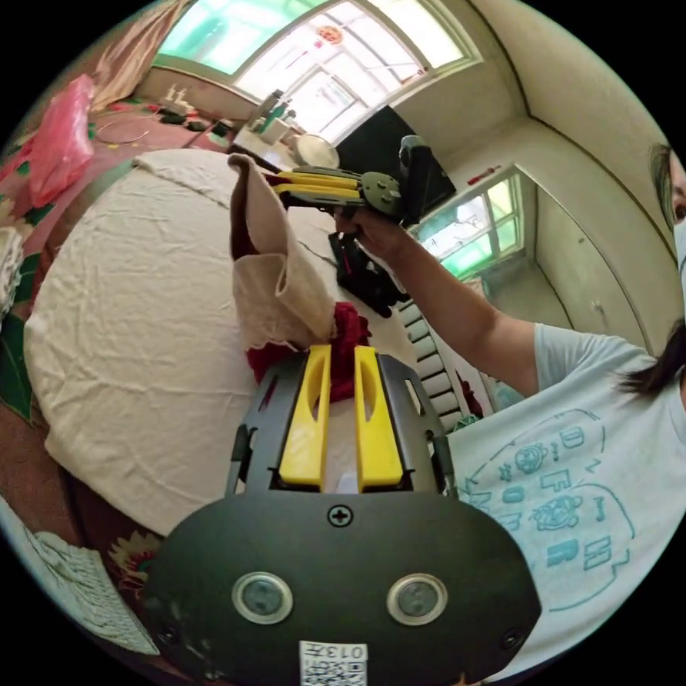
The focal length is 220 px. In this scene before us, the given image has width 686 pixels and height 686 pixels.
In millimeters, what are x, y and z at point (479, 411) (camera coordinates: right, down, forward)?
(868, 433, 1170)

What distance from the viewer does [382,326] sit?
0.970 meters

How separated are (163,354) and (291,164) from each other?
140.7 cm

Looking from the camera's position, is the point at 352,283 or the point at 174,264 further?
the point at 352,283

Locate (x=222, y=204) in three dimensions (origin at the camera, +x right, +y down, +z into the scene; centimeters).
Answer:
(-37.6, -43.5, 53.5)

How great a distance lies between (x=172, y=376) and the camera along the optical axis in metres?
0.285

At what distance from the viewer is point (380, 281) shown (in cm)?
86.6

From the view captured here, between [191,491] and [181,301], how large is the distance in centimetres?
33.3

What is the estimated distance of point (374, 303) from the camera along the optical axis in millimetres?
958

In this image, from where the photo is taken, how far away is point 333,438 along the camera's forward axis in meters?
0.474

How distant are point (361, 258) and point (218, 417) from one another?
0.679m

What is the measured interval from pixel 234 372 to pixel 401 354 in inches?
30.58

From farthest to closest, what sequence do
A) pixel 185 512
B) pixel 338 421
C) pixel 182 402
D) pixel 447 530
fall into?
pixel 338 421 > pixel 182 402 > pixel 185 512 > pixel 447 530

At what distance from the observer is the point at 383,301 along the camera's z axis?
97.2 centimetres

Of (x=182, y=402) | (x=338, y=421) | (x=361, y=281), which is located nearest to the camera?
(x=182, y=402)

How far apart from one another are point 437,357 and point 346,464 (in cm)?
116.8

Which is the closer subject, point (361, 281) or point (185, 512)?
point (185, 512)

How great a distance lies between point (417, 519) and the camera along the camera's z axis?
0.043 metres

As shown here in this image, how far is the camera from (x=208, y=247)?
442 millimetres

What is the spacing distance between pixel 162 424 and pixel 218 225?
1.696ft

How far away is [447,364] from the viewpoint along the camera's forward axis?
1.351m

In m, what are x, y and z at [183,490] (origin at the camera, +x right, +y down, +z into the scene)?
(-0.234, 0.213, 0.218)

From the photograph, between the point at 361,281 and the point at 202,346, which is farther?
the point at 361,281
